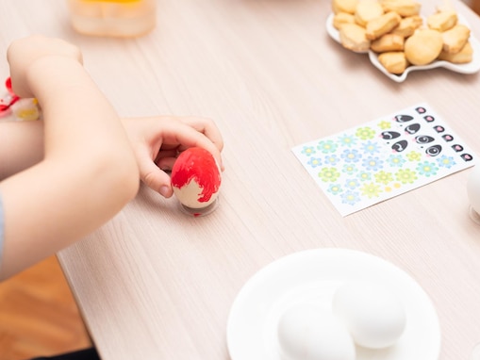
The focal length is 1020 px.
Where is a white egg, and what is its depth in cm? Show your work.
Location: (370, 313)
Edge pixels: (339, 286), (399, 337)
Size in pixels = sqrt((399 - 339)**2 + (337 - 286)**2) = 79 px
Actual size ~ 6.1 cm
Depth = focal length * actual size / size in pixels = 1020 * 6.1 / 79 = 78.8 cm
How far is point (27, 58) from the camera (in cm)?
94.0
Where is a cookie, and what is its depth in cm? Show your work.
Location: (423, 46)
Edge pixels: (407, 58), (440, 33)
Size in pixels = sqrt((440 - 407)**2 + (58 - 33)**2) = 41 px
Actual size ~ 4.4 cm
Depth = focal length * actual size / size in pixels = 1020 * 4.4 / 41 = 109.5 cm
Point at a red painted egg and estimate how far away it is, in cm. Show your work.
Location: (196, 178)
Edge pixels: (193, 147), (198, 208)
Size in pixels = sqrt((198 - 193)**2 + (208 - 147)**2) = 61 px
Actual size ~ 5.5 cm
Depth = focal length * actual size / size in pixels = 1020 * 5.5 / 61 = 92.0 cm
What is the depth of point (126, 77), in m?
1.063
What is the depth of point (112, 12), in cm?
110.2
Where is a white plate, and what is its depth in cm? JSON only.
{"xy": [411, 68], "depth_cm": 107.0}
